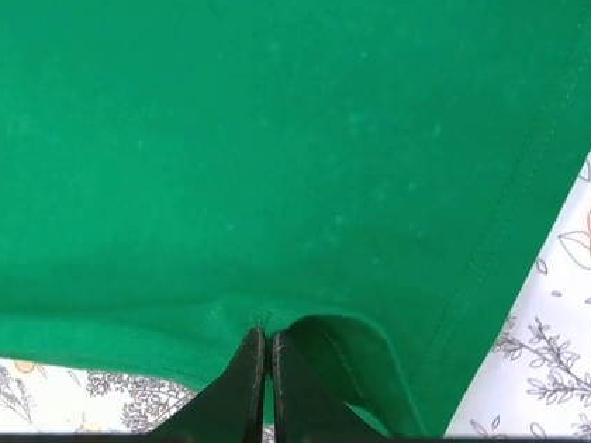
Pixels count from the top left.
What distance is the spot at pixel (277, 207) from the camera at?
approximately 0.223 meters
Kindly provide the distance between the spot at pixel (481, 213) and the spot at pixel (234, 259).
approximately 0.097 meters
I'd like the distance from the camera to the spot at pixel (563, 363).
approximately 0.199 meters
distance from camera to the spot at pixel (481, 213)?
approximately 0.204 meters
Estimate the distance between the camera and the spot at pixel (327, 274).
approximately 0.217 meters
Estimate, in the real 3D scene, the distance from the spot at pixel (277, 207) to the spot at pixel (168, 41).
approximately 0.084 meters
